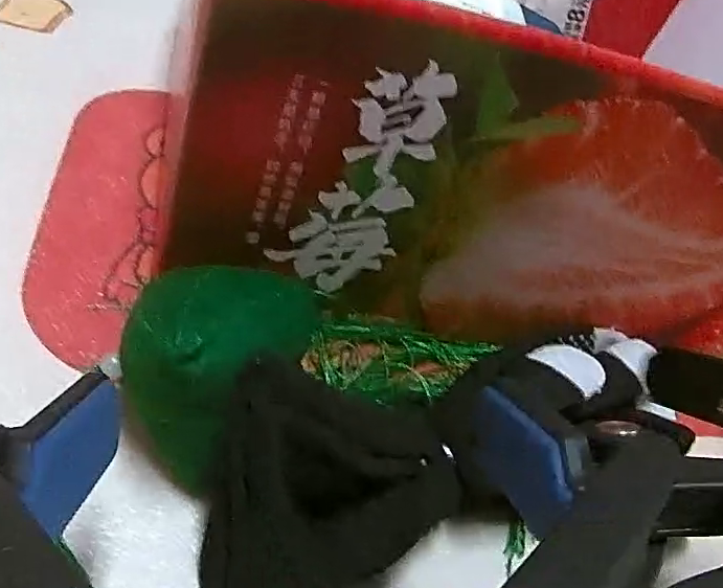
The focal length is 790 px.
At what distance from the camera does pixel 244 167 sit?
227mm

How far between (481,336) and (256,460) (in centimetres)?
13.8

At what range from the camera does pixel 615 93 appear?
224mm

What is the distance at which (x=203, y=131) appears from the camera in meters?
0.216

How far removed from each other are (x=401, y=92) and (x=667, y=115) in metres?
0.089

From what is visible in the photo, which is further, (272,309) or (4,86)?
(4,86)

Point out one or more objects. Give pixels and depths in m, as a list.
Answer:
- crumpled black cloth (322, 489): 0.184 m
- red strawberry box (521, 170): 0.240 m

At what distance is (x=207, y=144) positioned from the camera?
22.0 centimetres

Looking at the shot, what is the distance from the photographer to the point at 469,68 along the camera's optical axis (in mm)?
212

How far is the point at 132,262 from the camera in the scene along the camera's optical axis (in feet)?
0.915

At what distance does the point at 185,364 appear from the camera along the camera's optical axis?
7.85 inches

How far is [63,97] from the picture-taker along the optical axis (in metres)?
0.336

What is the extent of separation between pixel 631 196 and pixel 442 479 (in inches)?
4.73

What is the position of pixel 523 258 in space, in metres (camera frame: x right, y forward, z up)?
(0.057, 0.269, 0.011)

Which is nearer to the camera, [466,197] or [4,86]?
[466,197]

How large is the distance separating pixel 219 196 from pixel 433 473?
4.12 inches

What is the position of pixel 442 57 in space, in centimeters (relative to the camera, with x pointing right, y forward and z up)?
(2.3, 20.9, 6.5)

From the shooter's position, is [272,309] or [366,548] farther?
[272,309]
